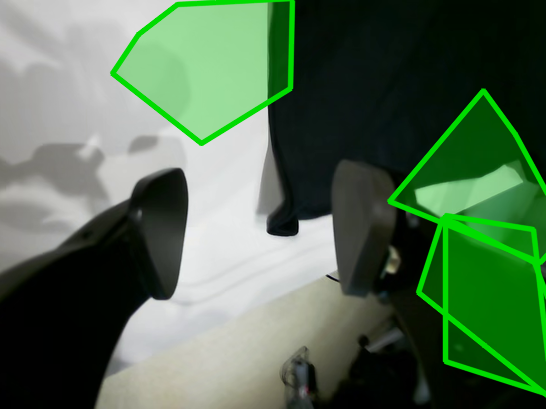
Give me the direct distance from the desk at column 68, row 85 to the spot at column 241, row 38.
approximately 11.4 centimetres
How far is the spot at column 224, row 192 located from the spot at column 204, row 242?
approximately 4.9 centimetres
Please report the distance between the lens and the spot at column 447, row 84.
approximately 35.2 centimetres
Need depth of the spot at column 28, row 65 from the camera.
approximately 17.1 centimetres
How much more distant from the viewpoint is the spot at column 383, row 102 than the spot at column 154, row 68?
approximately 11.3 centimetres
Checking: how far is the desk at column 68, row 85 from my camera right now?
approximately 18.2 centimetres
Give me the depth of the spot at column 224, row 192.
approximately 26.1 centimetres
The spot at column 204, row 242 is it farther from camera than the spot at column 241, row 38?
yes
